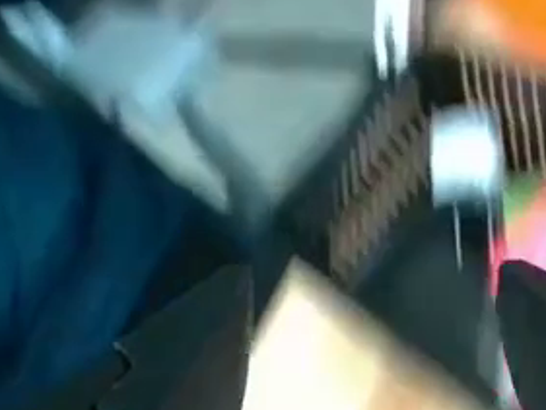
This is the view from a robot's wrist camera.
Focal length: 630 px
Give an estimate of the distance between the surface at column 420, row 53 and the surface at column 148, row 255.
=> roughly 45.4 cm
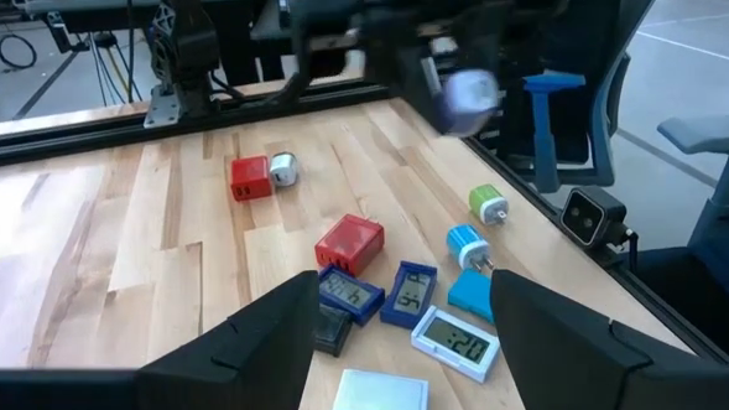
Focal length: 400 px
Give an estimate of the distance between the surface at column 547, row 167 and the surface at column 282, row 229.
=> roughly 97.0 cm
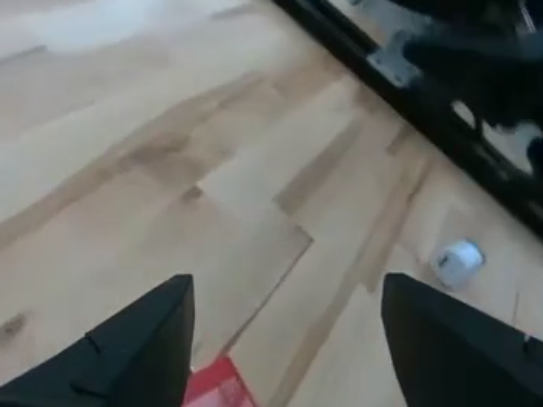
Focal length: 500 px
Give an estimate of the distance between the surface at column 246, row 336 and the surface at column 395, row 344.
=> roughly 19.8 cm
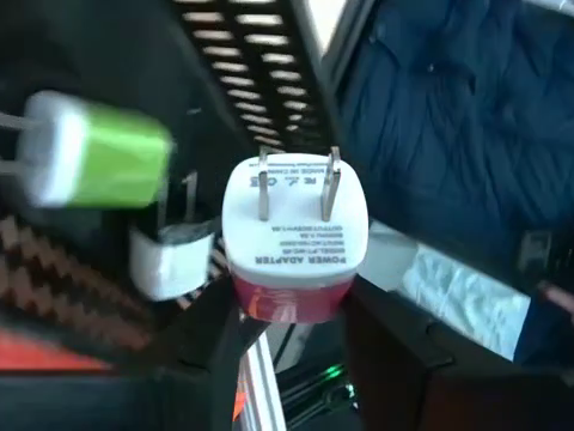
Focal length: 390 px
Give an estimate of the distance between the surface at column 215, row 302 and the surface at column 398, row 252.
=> roughly 59.1 cm
